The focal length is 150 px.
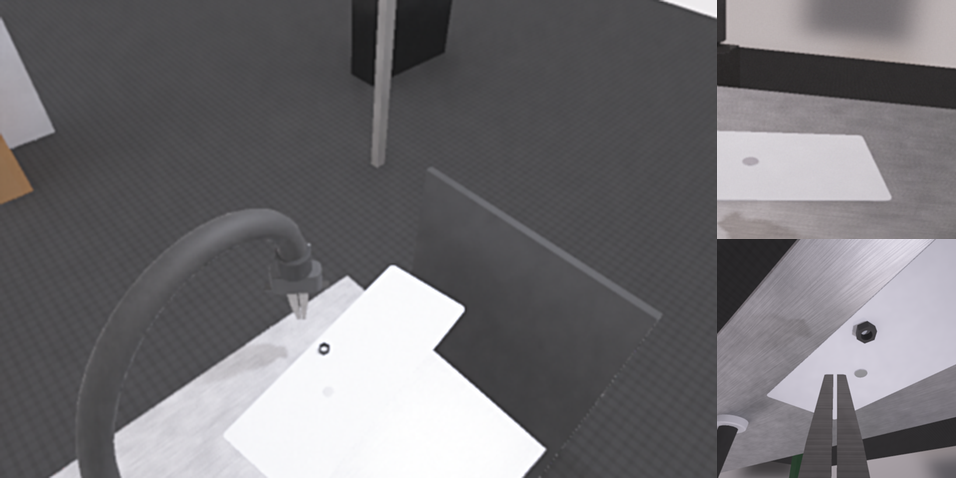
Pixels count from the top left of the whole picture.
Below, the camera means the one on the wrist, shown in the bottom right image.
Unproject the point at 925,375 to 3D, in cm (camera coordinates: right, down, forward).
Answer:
(17.8, 3.4, 29.2)

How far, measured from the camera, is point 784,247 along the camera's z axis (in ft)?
2.273

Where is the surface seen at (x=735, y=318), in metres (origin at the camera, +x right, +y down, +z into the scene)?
(-0.135, -0.054, 0.196)

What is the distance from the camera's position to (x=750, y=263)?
2.419 feet

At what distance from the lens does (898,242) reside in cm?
14.2

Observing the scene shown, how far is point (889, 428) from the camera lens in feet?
1.668

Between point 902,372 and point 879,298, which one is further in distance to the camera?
point 902,372

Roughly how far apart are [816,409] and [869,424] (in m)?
0.433

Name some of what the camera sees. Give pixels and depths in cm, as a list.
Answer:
- coin (861, 373): 28.0 cm
- nut (868, 336): 21.2 cm

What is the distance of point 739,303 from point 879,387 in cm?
96.5

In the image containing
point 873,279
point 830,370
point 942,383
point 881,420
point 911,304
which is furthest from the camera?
point 881,420

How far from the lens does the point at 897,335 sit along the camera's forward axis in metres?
0.220

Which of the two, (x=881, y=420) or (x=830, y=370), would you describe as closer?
(x=830, y=370)

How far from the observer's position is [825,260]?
15.1 centimetres

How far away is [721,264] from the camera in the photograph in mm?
736

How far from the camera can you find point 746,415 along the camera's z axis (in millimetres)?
411

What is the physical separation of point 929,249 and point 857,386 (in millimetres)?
245

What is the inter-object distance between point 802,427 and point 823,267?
1.551 ft
